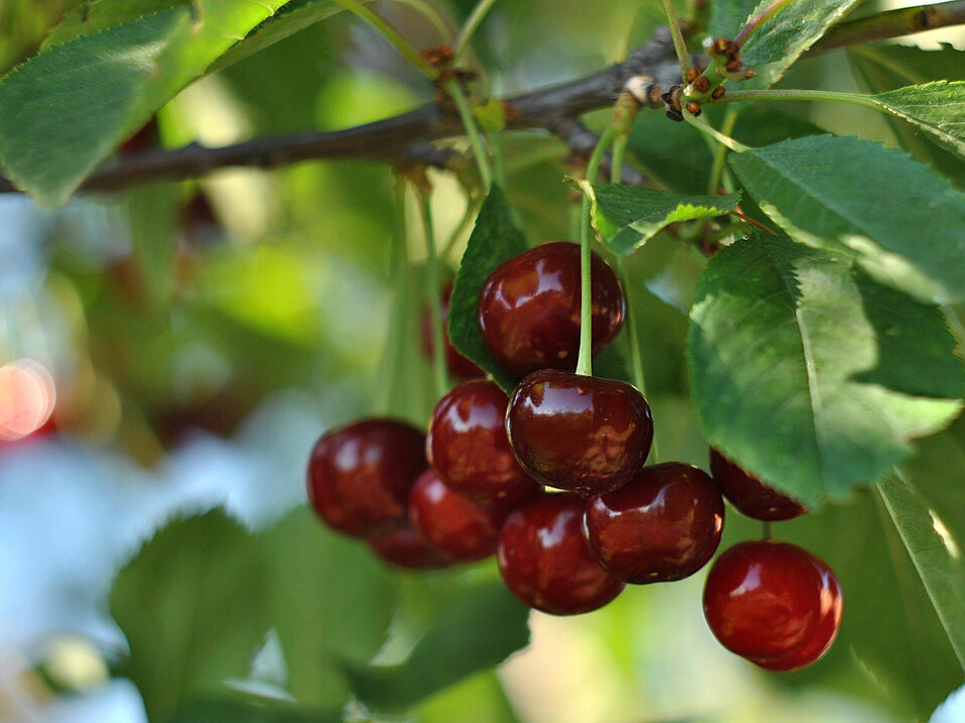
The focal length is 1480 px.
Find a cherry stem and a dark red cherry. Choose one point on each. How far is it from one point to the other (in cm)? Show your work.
Cherry stem: at (586, 256), depth ≈ 21.8 cm
Dark red cherry: at (546, 308), depth ≈ 22.2 cm
Difference in the image plane ≈ 0.9 cm
Depth difference = 22.2 − 21.8 = 0.4 cm
Straight-line distance = √(difference in the image plane² + depth difference²) = √(0.9² + 0.4²) = 1.0 cm
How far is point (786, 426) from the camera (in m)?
0.190
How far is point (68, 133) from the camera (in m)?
0.201
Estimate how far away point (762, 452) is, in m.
0.189
